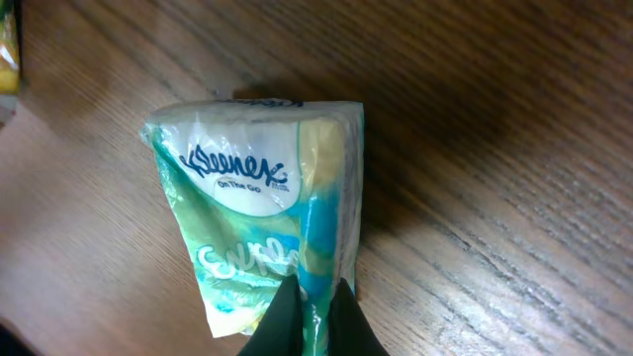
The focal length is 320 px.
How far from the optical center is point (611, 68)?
0.213 ft

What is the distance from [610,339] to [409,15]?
0.326 feet

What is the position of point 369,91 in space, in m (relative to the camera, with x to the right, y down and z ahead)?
(0.015, -0.023, 0.085)

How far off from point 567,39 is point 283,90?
68 mm

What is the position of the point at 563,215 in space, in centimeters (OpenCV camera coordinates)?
(6.1, 0.9, 7.8)

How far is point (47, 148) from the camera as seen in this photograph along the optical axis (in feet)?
0.497

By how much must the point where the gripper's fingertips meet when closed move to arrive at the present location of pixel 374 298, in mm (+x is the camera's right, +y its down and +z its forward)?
(21, 7, 15)

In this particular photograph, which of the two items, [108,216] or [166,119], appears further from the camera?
[108,216]

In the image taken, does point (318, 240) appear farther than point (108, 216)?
No

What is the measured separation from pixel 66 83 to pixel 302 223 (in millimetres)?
122

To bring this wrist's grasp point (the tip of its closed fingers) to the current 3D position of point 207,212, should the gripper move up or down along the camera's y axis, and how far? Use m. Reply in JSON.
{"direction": "up", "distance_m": 0.025}

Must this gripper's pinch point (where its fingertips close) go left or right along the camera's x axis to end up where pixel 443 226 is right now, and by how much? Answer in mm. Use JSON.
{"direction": "right", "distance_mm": 37}

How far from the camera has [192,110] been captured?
0.082 m

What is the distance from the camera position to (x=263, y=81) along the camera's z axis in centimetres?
9.6

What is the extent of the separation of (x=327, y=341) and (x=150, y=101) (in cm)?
9.9

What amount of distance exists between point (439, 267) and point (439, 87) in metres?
0.053

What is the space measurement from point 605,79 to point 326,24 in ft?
0.205

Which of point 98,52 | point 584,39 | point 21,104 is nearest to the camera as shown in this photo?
point 584,39

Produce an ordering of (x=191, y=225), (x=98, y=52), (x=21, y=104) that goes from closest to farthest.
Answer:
(x=191, y=225)
(x=98, y=52)
(x=21, y=104)

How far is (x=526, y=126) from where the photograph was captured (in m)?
0.074

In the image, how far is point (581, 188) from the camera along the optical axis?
75 millimetres

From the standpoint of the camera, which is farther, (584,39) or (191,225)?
(191,225)

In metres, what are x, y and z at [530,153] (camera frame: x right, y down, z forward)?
(0.052, -0.005, 0.076)

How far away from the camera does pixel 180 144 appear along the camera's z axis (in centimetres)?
7.9

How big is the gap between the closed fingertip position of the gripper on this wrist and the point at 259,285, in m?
0.016

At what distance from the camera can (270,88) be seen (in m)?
0.096

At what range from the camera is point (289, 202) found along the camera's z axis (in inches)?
2.97
